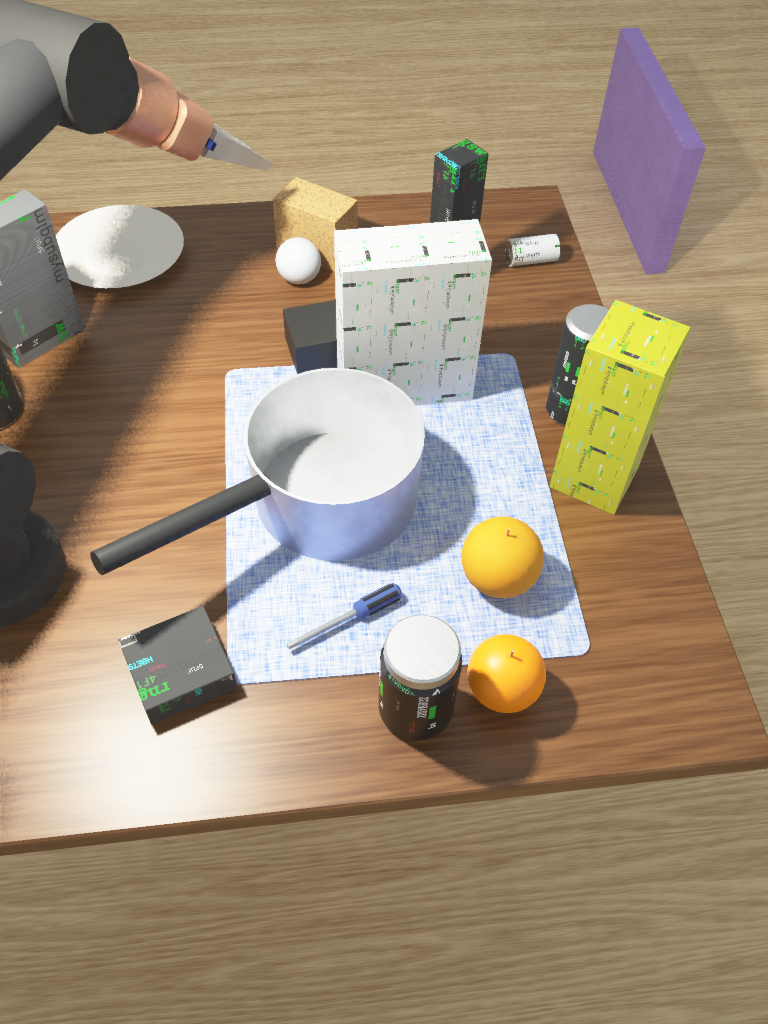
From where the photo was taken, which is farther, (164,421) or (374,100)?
(374,100)

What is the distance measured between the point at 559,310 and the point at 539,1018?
0.933 m

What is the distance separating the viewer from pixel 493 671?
791mm

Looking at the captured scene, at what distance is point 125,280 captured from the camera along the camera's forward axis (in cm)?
114.3

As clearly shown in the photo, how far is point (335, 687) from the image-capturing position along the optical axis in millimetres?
844

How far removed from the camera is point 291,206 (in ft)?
3.728

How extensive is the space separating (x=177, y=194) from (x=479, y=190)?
1477mm

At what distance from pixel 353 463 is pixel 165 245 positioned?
0.421 meters

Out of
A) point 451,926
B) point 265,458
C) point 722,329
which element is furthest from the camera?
point 722,329

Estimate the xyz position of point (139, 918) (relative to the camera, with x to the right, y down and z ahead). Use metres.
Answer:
(-0.345, 0.574, 1.338)

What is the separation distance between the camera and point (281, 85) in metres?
2.638

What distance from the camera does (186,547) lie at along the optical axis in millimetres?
930

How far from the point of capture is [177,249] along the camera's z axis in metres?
1.177

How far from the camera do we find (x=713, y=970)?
1.314 metres

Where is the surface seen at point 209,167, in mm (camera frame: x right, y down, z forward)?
(-442, -873, 2402)

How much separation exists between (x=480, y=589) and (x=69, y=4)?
2780 millimetres

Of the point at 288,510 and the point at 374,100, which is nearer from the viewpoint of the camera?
the point at 288,510
